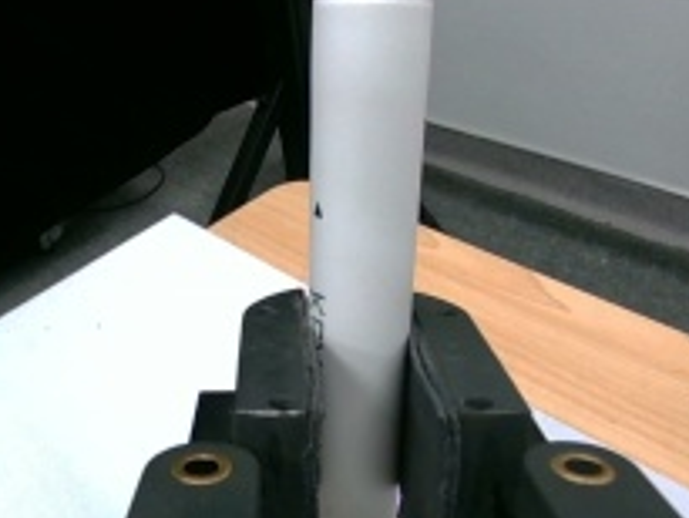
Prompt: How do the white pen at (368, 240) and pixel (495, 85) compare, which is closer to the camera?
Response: The nearer one is the white pen at (368, 240).

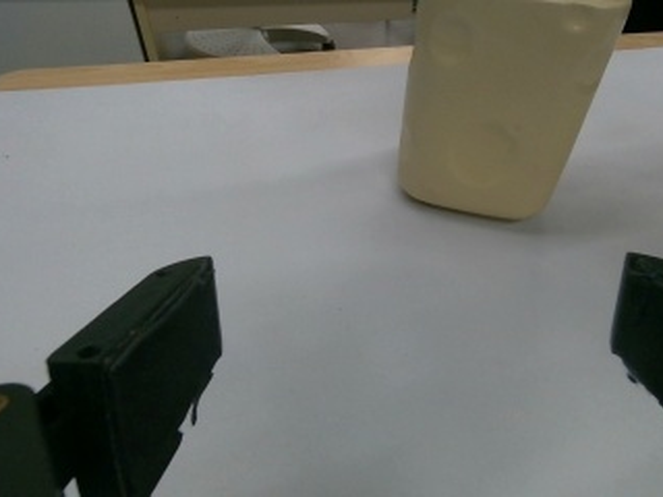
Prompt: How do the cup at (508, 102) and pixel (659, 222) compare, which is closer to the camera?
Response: The nearer one is the cup at (508, 102).

